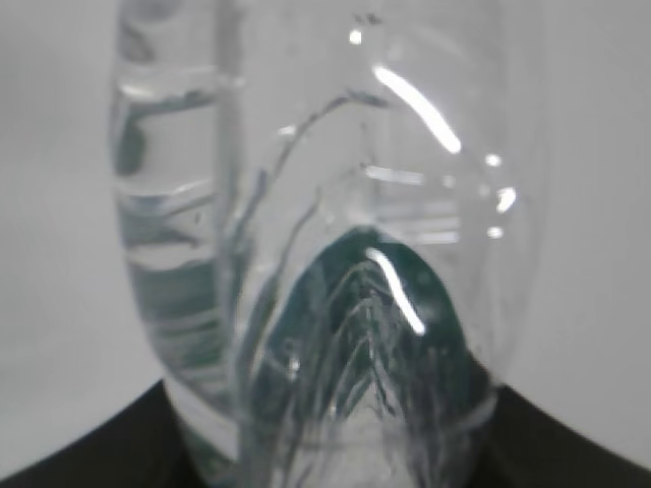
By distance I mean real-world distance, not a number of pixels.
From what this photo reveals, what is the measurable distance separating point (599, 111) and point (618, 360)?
0.137 meters

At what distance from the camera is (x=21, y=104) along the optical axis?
23.8 cm

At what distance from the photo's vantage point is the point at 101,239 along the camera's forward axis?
0.297m

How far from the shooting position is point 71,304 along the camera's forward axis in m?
0.282

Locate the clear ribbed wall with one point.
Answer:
(336, 253)

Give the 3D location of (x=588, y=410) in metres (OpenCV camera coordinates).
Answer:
(0.141, 0.100, 0.273)

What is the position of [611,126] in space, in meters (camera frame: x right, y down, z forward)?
(0.155, -0.054, 0.275)

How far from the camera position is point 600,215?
27.7 centimetres

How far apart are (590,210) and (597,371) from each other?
89mm

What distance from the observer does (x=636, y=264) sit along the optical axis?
271 mm

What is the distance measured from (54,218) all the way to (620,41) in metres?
0.316

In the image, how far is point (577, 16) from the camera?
27.6 centimetres

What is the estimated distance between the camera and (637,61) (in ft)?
0.889

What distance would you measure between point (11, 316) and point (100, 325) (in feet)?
0.213

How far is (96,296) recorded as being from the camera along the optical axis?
30.0 cm
